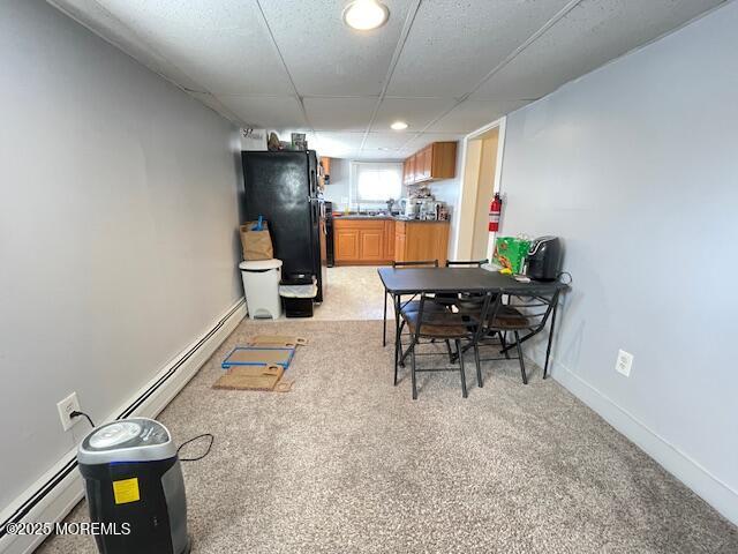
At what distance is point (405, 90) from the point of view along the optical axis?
216 cm

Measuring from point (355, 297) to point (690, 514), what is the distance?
10.5 feet

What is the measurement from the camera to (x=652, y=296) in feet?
5.07

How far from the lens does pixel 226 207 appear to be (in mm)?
2951

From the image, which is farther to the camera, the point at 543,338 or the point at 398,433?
the point at 543,338

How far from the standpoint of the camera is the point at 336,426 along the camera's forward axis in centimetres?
172

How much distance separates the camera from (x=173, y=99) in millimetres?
2062

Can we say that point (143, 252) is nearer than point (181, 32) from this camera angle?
No

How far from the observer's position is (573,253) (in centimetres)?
203

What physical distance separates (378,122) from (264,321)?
2.34m

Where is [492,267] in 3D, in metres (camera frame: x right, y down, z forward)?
(0.99, -0.08, 2.46)

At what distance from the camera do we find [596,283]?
1.87m

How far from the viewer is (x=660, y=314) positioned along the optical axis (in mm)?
1508

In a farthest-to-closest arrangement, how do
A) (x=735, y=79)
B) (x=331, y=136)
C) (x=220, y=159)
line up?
(x=331, y=136) → (x=220, y=159) → (x=735, y=79)

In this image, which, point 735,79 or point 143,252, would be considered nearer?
point 735,79

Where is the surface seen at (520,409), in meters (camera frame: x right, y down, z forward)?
(0.93, 0.81, 1.89)

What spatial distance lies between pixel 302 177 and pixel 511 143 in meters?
2.02

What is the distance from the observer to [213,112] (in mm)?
2684

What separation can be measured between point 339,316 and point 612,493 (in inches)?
98.3

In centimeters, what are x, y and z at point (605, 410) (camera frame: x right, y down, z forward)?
(138, 78, 180)

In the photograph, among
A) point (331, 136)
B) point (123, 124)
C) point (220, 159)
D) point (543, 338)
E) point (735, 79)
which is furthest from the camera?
point (331, 136)

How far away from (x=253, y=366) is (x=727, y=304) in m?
2.62

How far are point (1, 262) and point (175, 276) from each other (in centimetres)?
102
